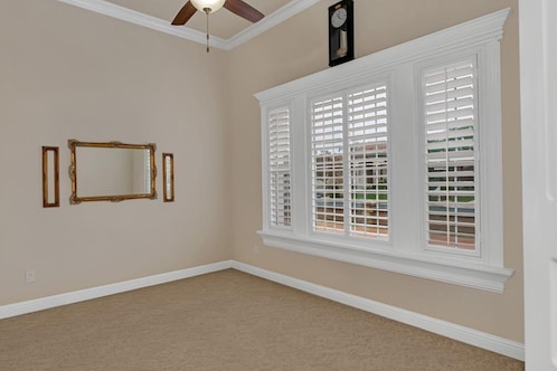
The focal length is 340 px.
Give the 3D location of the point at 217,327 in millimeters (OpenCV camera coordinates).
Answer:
(-561, 1294, 3088)

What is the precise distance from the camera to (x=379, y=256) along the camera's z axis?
3316mm

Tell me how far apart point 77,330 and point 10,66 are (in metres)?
2.68

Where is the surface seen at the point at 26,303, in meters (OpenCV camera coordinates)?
(-2.59, 1.21, 3.32)

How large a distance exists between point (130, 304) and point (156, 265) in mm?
776

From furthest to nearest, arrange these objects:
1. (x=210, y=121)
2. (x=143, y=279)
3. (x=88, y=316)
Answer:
(x=210, y=121) → (x=143, y=279) → (x=88, y=316)

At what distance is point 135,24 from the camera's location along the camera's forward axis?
13.6ft

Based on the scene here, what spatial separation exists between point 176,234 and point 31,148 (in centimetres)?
197

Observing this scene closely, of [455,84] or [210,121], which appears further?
[210,121]

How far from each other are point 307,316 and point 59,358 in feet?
6.94

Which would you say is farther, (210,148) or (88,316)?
(210,148)

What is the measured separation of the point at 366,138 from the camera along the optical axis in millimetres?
3423

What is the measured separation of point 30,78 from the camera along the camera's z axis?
337 cm

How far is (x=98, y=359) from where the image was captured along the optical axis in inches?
97.5

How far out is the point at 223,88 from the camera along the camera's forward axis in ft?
16.8

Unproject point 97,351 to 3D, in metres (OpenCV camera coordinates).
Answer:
(-1.42, 1.31, 2.60)

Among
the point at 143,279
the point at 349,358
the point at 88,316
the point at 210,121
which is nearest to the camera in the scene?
the point at 349,358

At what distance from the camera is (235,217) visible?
5.13 metres

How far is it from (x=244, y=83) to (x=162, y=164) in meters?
1.65

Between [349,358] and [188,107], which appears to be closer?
[349,358]

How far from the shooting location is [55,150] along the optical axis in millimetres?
3508

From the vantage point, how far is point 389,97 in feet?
10.6

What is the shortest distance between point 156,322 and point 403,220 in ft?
8.08
